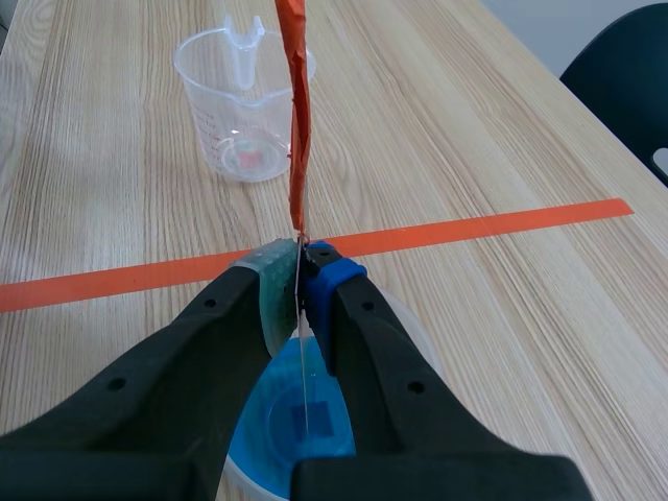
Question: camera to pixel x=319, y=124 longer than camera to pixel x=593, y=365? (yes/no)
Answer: Yes.

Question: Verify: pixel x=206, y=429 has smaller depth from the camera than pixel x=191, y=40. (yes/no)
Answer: Yes.

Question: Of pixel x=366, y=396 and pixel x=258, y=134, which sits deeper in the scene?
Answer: Pixel x=258, y=134.

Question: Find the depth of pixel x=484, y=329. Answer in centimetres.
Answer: Approximately 27.5 centimeters.

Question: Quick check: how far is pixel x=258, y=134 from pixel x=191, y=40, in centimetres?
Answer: Approximately 8.1 centimeters.

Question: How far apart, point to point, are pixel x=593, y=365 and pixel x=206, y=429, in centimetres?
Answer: Approximately 27.4 centimeters.

